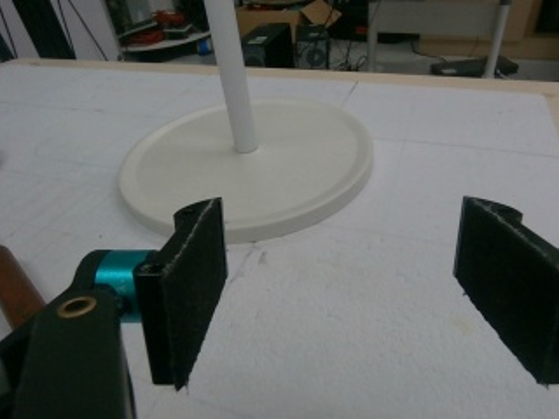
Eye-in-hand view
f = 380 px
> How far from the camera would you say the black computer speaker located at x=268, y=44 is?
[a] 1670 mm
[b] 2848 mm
a
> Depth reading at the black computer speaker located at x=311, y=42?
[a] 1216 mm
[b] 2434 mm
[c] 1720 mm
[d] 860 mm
c
